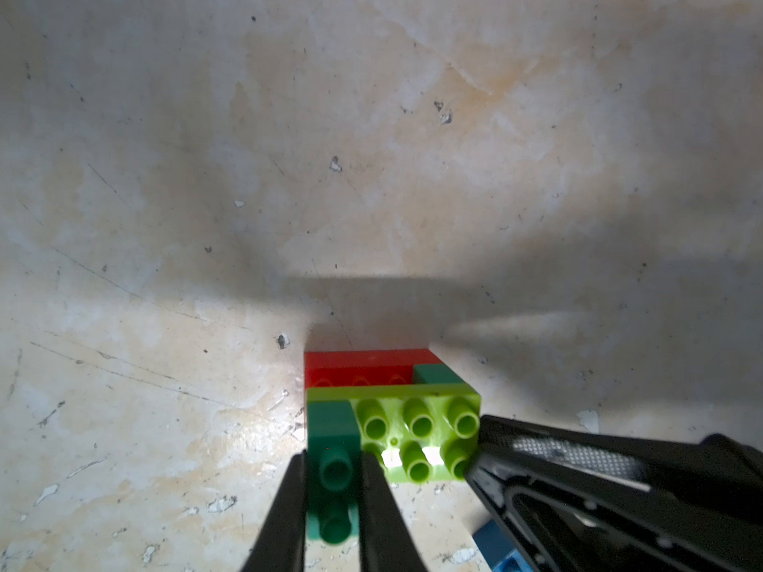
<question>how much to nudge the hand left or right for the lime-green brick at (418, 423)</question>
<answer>1.1 inches to the right.</answer>
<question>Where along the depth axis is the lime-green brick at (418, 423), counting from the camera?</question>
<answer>~4.4 inches.</answer>
